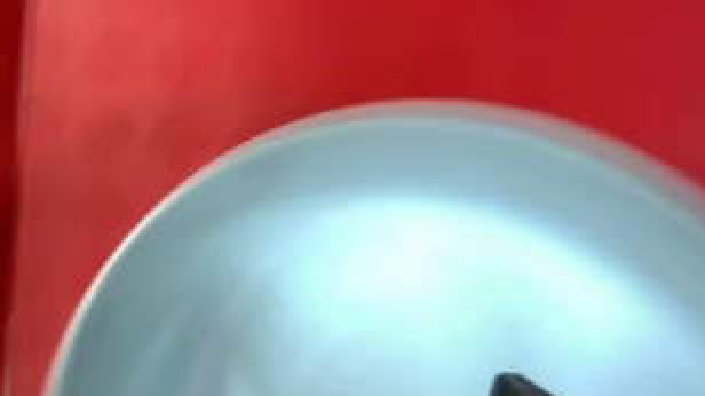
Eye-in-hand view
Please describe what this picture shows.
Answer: The picture shows a blurry close-up of a pale blue, rounded dish resembling a bowl or plate against a red surface, with a small part of a dark object visible at the bottom edge.
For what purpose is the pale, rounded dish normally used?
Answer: Such a dish is normally used for holding or serving food.
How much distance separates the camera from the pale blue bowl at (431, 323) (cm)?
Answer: 16.1 centimetres.
